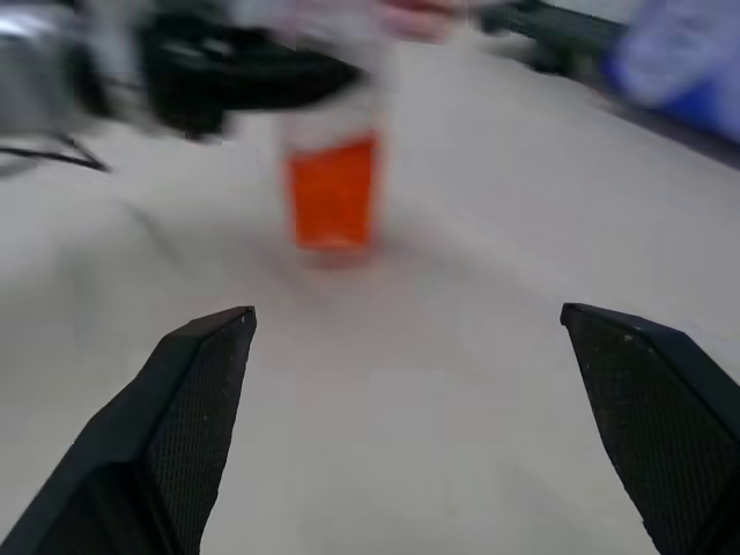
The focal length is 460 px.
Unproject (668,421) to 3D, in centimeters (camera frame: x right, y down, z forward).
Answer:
(4.6, 2.2, 6.8)

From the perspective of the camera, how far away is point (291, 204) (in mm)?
281

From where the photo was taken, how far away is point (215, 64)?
0.20 metres

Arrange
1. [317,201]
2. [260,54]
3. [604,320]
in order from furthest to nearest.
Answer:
[317,201]
[260,54]
[604,320]

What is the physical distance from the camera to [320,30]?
0.21 metres

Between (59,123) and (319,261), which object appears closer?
(59,123)

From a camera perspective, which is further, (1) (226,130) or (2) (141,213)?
(2) (141,213)

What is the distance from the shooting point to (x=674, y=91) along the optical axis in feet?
1.31

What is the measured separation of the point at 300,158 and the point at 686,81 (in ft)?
1.18

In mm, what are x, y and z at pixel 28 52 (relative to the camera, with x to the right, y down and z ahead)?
(-160, -107, 215)

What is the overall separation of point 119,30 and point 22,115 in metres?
0.07

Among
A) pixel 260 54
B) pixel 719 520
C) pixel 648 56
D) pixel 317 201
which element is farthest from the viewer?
pixel 648 56

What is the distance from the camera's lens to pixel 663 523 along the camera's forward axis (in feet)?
0.23

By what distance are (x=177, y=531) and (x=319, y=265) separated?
0.25 metres

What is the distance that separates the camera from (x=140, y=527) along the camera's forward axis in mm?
61

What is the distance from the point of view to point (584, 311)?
9.4 cm

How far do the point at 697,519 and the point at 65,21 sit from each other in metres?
0.29

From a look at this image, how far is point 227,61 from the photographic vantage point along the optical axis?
20.5 centimetres

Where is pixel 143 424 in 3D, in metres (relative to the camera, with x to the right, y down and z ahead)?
(-0.029, 0.020, 0.060)

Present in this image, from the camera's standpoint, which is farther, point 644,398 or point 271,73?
point 271,73

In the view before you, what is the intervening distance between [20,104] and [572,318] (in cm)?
26.9

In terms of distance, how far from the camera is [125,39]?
0.21 metres

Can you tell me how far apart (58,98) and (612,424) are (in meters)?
0.28
